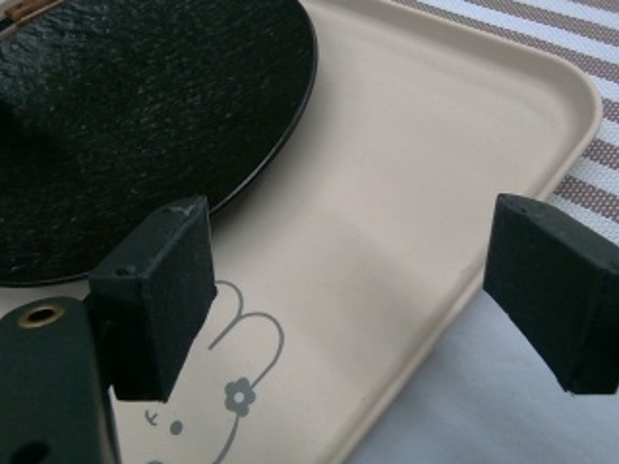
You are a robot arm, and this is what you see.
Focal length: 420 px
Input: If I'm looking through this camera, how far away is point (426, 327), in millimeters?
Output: 141 millimeters.
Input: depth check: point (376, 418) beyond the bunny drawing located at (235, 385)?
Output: Nope.
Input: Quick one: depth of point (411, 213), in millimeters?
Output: 165 millimeters.
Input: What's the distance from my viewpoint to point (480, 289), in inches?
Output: 5.7 inches.
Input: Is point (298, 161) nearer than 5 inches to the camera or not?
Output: Nope.
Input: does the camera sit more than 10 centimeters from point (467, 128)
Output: Yep.
